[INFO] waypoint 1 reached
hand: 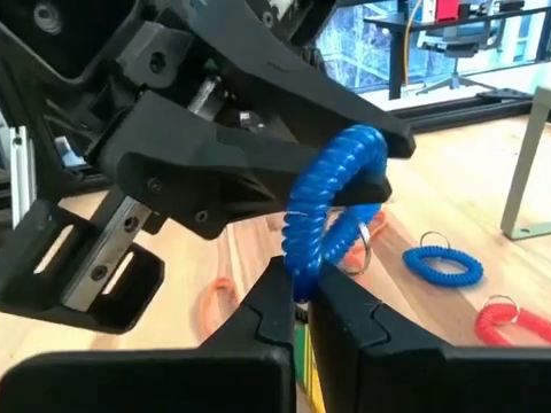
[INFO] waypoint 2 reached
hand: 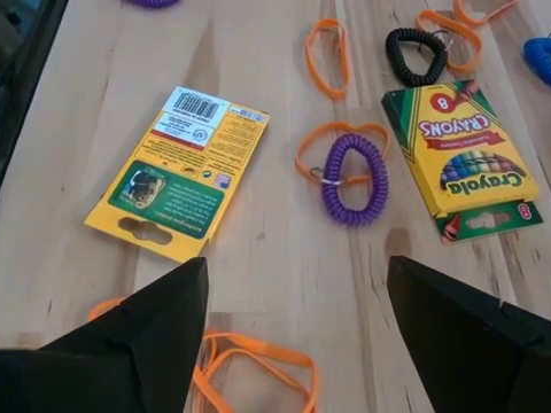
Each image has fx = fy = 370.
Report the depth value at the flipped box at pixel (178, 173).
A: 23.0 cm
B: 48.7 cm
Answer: A: 23.0 cm
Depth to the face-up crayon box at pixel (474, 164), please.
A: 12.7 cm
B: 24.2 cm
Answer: B: 24.2 cm
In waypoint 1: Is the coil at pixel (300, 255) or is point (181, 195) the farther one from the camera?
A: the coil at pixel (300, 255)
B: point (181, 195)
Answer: B: point (181, 195)
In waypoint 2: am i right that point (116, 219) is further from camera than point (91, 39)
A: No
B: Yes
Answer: A: No
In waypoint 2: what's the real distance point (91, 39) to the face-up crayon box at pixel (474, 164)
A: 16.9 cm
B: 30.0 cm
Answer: B: 30.0 cm
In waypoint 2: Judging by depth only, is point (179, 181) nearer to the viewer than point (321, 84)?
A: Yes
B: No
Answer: A: Yes
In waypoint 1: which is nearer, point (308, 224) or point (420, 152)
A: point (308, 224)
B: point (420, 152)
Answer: A: point (308, 224)
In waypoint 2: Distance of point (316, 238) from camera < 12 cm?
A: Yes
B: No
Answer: B: No
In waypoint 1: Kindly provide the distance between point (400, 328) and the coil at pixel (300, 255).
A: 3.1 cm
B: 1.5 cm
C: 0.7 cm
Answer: A: 3.1 cm
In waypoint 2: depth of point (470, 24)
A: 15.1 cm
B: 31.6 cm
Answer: B: 31.6 cm
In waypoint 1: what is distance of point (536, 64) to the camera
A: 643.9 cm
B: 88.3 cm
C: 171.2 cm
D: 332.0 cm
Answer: D: 332.0 cm
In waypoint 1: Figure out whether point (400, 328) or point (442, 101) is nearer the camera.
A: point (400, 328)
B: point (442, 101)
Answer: A: point (400, 328)
